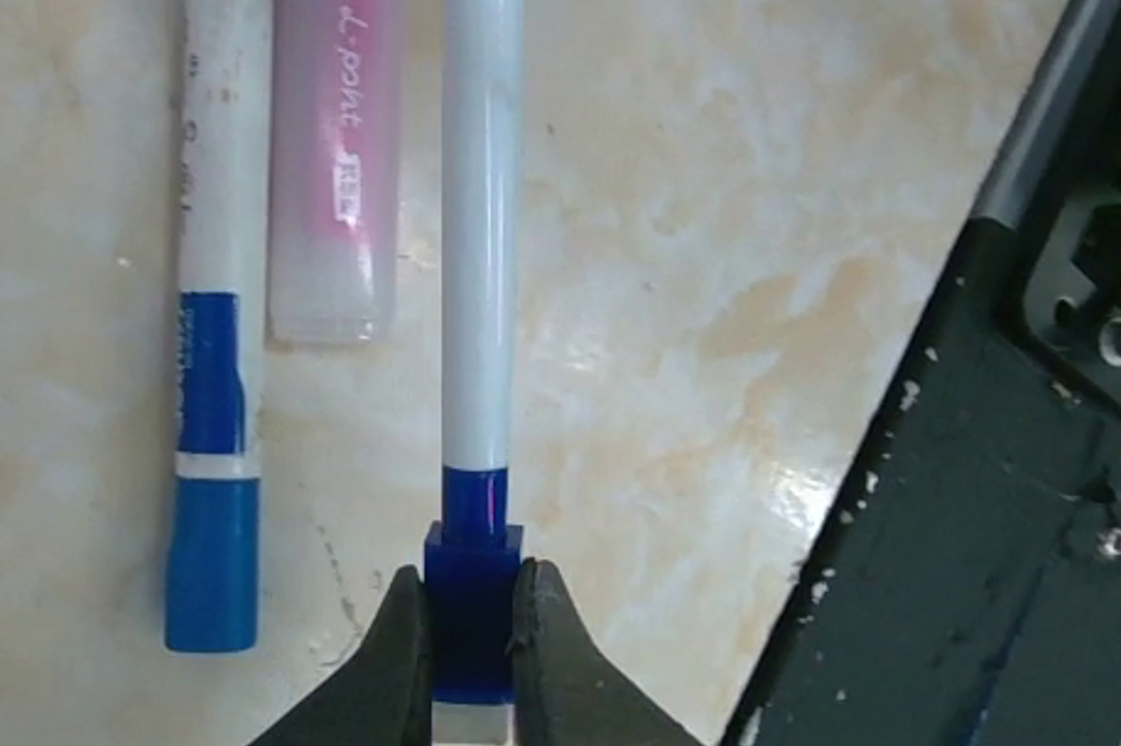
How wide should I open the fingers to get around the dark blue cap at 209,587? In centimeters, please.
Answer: 1.6
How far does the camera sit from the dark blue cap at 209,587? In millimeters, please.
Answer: 185
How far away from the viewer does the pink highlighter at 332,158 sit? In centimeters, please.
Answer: 18.9
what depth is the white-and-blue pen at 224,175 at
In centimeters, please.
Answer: 18.2
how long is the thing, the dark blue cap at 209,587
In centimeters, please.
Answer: 3.0
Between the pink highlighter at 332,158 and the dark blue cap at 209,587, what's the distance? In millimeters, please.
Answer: 79
